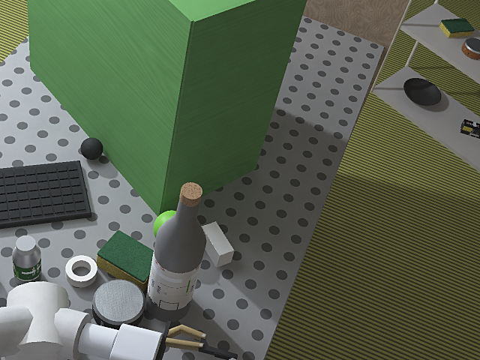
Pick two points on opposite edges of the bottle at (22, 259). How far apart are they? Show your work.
True span: about 4.2 cm
Edges: (13, 261), (41, 258)
Span in the image = sqrt((41 - 13)^2 + (261 - 258)^2) = 28 px
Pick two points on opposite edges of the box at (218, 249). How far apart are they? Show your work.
True span: about 7.9 cm
Edges: (204, 225), (227, 263)
Span in the image = sqrt((227 - 204)^2 + (263 - 225)^2) = 44 px
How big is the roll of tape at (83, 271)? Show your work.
True span: about 5.0 cm
Edges: (65, 271), (96, 271)
Span in the image = 96 - 65 = 31 px
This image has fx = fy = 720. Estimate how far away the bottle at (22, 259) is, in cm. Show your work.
Distance = focal length * true span / span in the image = 720 * 4.2 / 28 = 108.0 cm
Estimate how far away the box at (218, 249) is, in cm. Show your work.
Distance = focal length * true span / span in the image = 720 * 7.9 / 44 = 129.3 cm
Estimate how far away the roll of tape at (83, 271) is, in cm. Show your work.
Distance = focal length * true span / span in the image = 720 * 5.0 / 31 = 116.1 cm
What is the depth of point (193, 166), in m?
1.274
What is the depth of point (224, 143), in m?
1.294
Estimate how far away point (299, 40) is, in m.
1.759
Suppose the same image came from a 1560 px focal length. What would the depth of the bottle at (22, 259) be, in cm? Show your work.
Distance = focal length * true span / span in the image = 1560 * 4.2 / 28 = 234.0 cm
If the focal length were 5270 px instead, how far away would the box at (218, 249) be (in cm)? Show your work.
Distance = focal length * true span / span in the image = 5270 * 7.9 / 44 = 946.2 cm
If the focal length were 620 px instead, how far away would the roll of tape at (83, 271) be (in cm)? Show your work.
Distance = focal length * true span / span in the image = 620 * 5.0 / 31 = 100.0 cm
